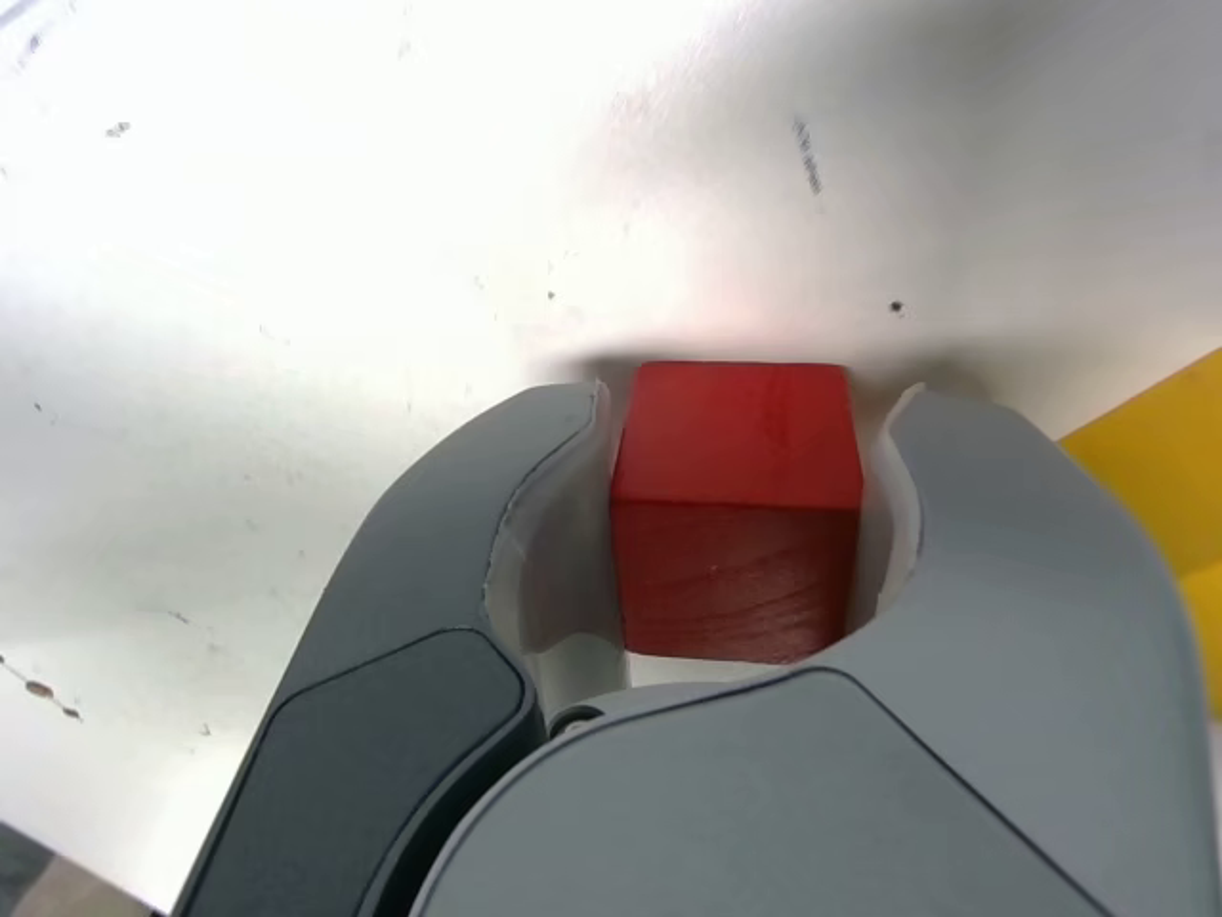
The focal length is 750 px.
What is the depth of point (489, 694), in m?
0.070
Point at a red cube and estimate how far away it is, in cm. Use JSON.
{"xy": [736, 486], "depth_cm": 11.7}
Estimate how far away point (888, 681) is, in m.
0.061
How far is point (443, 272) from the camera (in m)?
0.143
